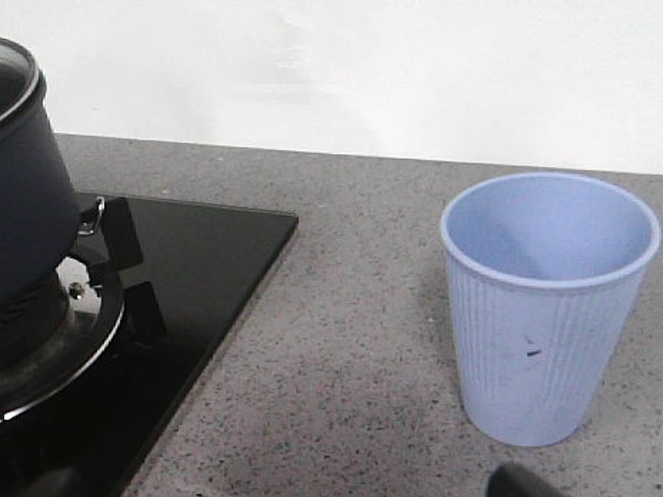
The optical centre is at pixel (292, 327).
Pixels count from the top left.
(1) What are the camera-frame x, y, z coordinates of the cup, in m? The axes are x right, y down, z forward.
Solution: [0.114, -0.035, 0.313]
